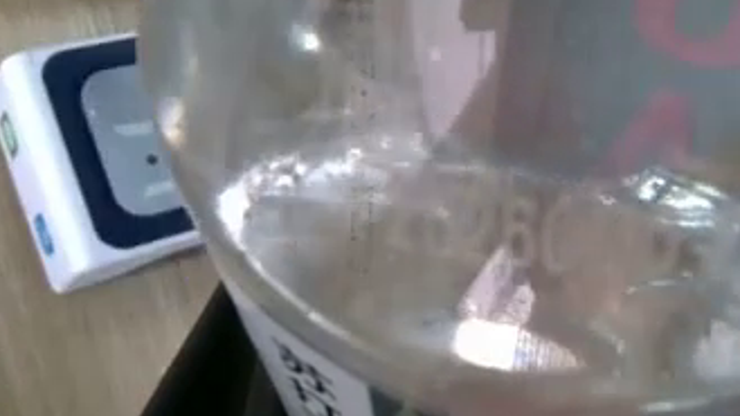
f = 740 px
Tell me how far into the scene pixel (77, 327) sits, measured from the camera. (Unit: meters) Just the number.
0.324
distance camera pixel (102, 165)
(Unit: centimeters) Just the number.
30.9
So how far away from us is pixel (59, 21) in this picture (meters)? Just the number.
0.349
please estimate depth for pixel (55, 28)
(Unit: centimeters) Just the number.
34.8
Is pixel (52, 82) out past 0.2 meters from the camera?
Yes
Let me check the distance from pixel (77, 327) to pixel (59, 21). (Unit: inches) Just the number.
5.5
